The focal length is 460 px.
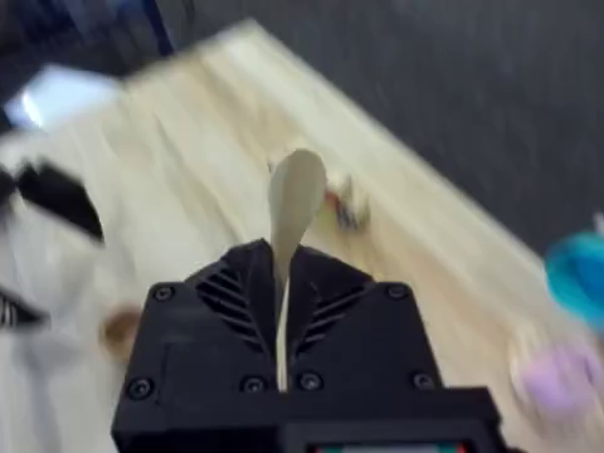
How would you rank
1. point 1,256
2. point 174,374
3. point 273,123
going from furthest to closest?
point 273,123
point 1,256
point 174,374

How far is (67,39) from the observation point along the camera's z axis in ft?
6.802

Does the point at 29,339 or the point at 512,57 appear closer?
the point at 29,339

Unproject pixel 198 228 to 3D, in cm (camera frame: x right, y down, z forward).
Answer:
(-14.2, 0.3, 61.9)

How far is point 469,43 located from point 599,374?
210.6 centimetres

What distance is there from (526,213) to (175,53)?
167.3cm

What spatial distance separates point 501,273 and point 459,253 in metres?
0.050

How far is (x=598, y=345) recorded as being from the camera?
0.386 meters

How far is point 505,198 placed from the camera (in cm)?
159.3

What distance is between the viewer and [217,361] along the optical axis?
117 mm

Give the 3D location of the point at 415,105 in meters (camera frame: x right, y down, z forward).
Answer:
(0.467, -0.502, 1.924)

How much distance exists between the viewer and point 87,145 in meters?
0.742

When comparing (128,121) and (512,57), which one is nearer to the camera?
(128,121)

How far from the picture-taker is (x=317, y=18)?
7.986ft

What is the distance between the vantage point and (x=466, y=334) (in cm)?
50.2

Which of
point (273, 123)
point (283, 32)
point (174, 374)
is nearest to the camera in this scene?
point (174, 374)

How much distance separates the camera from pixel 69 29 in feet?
6.702

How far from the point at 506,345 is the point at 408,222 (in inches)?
7.23

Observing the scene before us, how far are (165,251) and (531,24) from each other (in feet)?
7.441

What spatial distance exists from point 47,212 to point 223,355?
1.515 feet

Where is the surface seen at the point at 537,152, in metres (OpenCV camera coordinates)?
(0.847, -0.266, 1.706)

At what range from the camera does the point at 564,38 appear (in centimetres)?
211.9

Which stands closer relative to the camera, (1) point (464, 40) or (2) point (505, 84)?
(2) point (505, 84)
